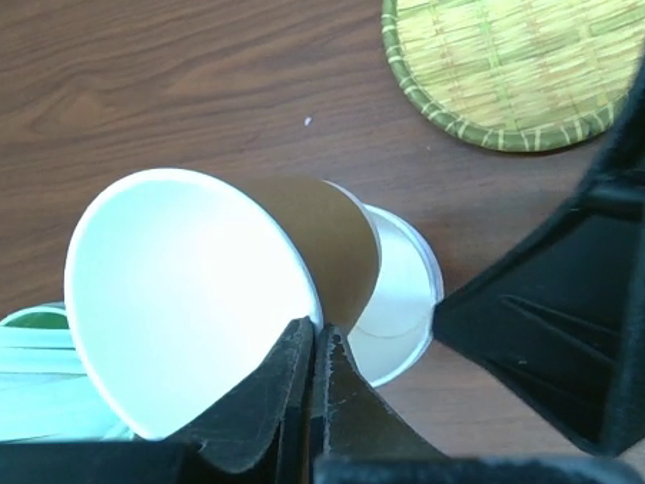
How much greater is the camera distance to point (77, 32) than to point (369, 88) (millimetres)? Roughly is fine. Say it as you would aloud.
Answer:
eighty-seven millimetres
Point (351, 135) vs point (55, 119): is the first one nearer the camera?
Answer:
yes
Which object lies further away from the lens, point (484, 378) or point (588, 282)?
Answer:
point (484, 378)
